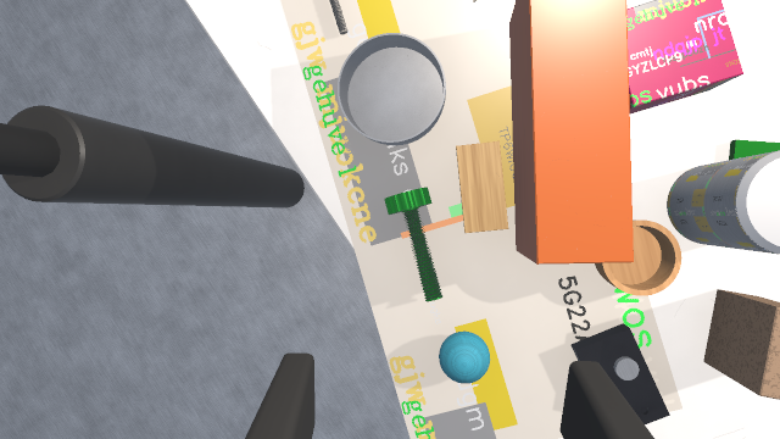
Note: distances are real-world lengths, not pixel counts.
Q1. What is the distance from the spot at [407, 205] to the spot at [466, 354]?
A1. 0.129 m

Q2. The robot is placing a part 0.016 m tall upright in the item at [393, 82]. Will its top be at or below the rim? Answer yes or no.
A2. Yes

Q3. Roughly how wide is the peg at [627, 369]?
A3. 0.018 m

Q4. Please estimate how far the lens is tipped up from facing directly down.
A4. 7°

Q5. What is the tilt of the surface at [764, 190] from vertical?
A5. 90°

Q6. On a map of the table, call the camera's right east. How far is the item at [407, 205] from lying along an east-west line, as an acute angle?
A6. 75°

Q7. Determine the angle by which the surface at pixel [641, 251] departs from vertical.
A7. 90°

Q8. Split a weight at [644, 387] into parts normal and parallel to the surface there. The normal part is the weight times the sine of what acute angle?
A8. 90°

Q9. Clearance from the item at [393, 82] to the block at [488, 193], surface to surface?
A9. 0.026 m

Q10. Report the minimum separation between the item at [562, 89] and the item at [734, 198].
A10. 0.065 m

